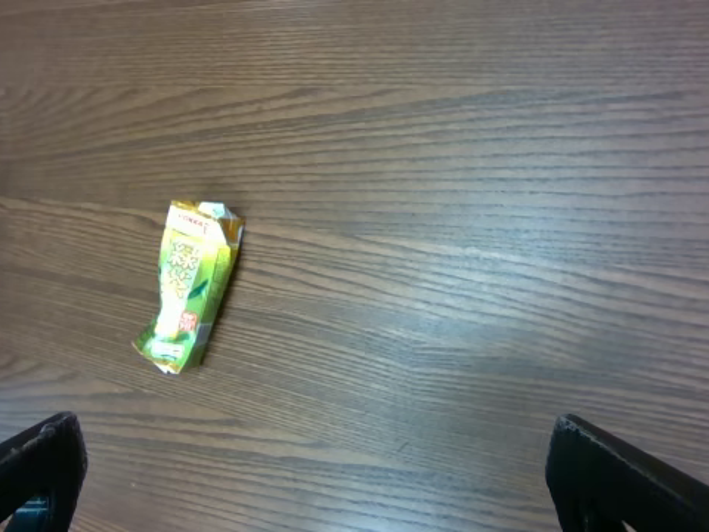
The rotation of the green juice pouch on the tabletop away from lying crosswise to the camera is 77°.
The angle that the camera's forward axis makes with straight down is 16°.
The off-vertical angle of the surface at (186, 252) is 65°.
